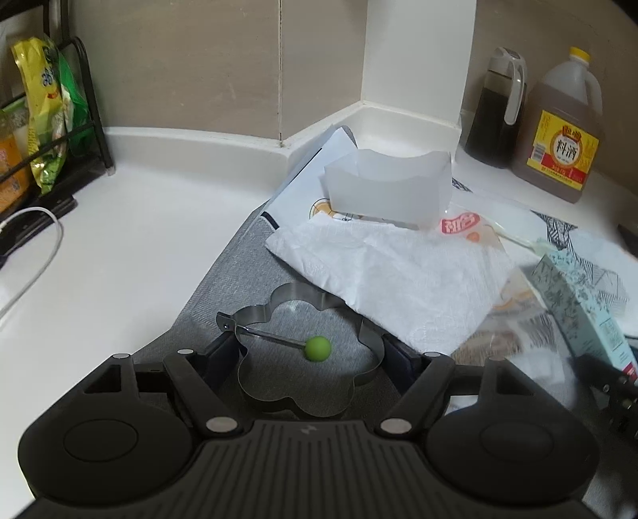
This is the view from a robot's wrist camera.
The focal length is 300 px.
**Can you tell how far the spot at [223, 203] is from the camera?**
roughly 28.0 cm

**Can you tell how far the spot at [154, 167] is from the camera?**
roughly 32.7 cm

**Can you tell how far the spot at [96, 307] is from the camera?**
roughly 18.5 cm

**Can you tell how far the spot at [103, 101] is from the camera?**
roughly 29.8 cm

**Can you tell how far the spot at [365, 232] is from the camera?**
roughly 21.9 cm

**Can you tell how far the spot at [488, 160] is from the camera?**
roughly 39.7 cm

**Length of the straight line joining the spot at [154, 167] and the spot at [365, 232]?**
roughly 28.1 cm

